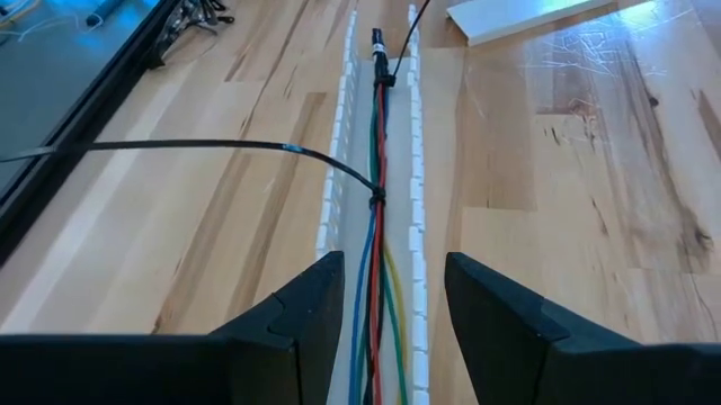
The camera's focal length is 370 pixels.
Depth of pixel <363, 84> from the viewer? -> 0.310 m
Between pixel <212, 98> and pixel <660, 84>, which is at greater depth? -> pixel <212, 98>
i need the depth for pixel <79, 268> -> 0.255 m
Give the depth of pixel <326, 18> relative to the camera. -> 0.384 m
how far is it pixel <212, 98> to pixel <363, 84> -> 0.142 m
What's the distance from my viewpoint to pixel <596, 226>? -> 0.214 m
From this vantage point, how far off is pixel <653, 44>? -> 0.284 m
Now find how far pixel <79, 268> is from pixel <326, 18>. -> 0.319 m
